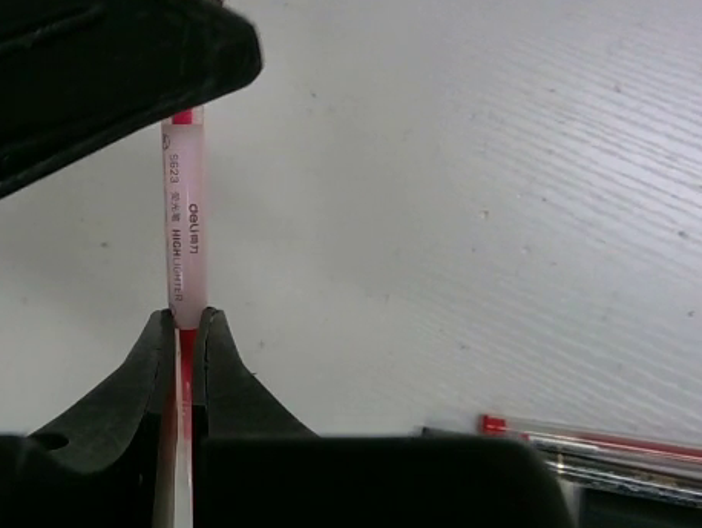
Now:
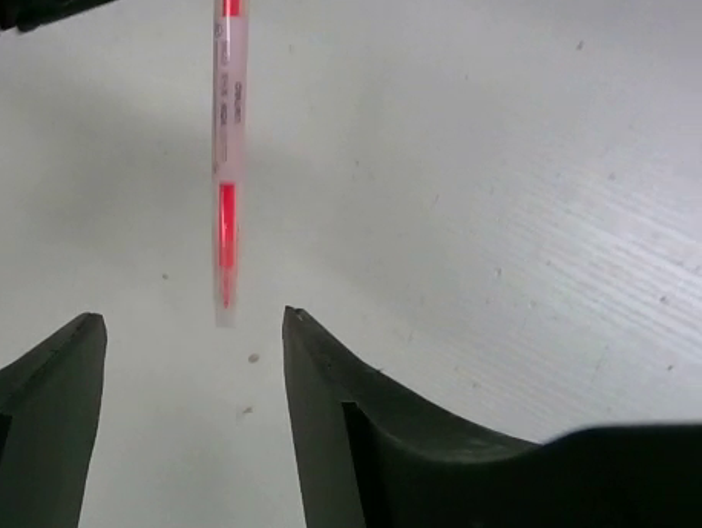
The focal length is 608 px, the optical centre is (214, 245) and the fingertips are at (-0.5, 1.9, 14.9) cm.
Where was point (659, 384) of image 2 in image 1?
[678, 331]
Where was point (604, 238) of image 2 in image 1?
[609, 164]
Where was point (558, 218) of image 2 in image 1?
[554, 143]
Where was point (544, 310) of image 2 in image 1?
[541, 255]
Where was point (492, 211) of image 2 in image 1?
[473, 139]
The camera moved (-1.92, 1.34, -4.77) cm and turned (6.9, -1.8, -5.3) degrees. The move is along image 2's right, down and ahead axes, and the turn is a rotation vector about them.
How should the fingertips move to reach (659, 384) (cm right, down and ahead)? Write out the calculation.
Match in image 1: (678, 331)
Lens distortion: small
Corrected for the turn = (678, 331) rotated by (-6.9, 1.8, 5.3) degrees = (709, 457)
Disparity in y = 457 - 384 = 73 px
Pixels from centre = 457 - 245 = 212 px
Depth = (focal length * move down - pixels from centre * move ahead) / disparity = (608 * 1.34 - 212 * (-4.77)) / 73 = (814.72 - (-1011.24)) / 73 = 1825.96 / 73 = 25.0 cm
Right of the camera ~ 18.6 cm
Down from the camera ~ 5.8 cm
Offset = (right, down, depth) - fingertips = (18.6, 5.8, 25.0) - (-0.5, 1.9, 14.9) = (19.1, 3.9, 10.1) cm
Between the fingers? no
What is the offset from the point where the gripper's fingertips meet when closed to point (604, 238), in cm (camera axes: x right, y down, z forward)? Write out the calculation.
Match in image 1: (609, 164)
Lens distortion: small
Corrected for the turn = (609, 164) rotated by (-6.9, 1.8, 5.3) degrees = (637, 275)
Disparity in y = 275 - 238 = 37 px
Pixels from centre = 275 - 245 = 30 px
Depth = (focal length * move down - pixels from centre * move ahead) / disparity = (608 * 1.34 - 30 * (-4.77)) / 37 = (814.72 - (-143.1)) / 37 = 957.82 / 37 = 25.9 cm
Right of the camera ~ 16.8 cm
Down from the camera ~ -0.3 cm
Offset = (right, down, depth) - fingertips = (16.8, -0.3, 25.9) - (-0.5, 1.9, 14.9) = (17.3, -2.2, 11.0) cm
Between the fingers? no
